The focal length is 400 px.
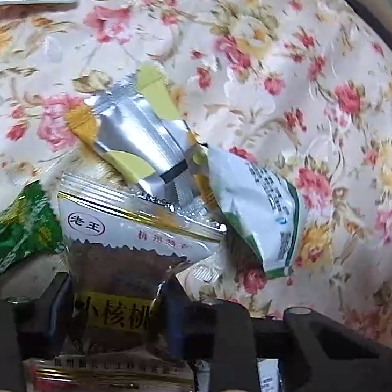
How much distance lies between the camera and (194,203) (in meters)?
0.190

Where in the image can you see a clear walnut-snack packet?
[121,269]

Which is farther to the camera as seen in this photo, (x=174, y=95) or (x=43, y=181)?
(x=174, y=95)

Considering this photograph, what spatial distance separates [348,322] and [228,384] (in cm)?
17.7

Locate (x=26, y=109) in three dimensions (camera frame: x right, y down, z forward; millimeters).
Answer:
(-75, -39, 164)

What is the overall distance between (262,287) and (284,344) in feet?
0.359

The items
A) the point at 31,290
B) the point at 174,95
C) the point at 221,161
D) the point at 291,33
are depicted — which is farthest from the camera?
the point at 291,33

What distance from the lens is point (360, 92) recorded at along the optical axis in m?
0.258

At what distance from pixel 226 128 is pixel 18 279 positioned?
0.414 ft

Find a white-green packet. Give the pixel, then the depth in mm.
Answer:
[263,210], 169 mm

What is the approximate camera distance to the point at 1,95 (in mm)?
169

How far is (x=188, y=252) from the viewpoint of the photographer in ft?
0.433

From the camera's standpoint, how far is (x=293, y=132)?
8.95 inches

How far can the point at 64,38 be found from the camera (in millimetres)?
188

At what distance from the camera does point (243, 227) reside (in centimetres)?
16.5

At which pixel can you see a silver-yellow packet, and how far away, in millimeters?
[142, 140], 177 millimeters

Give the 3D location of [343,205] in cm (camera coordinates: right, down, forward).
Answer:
(8.9, 0.5, 23.0)

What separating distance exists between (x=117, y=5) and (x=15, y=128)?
9.1cm

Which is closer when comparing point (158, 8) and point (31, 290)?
point (31, 290)

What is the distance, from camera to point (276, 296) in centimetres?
20.4
